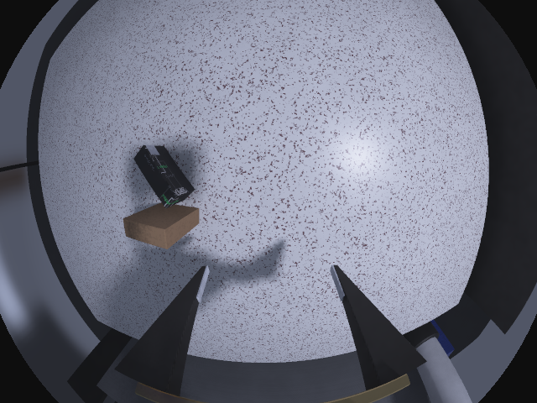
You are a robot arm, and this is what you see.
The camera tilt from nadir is 14 deg.
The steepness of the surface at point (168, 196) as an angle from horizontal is 1 deg.
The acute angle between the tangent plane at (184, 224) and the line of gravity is 0 deg.
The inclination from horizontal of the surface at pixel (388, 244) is 0 deg.
